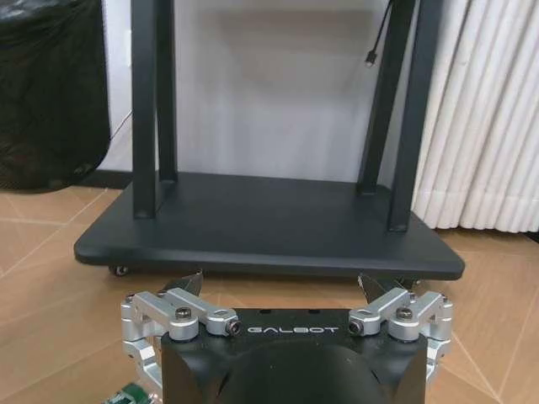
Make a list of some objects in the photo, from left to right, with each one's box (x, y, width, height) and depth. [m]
- black metal rolling stand: [75, 0, 388, 279], 0.672 m
- black cable: [366, 0, 28, 67], 0.727 m
- white curtain: [414, 0, 125, 232], 0.821 m

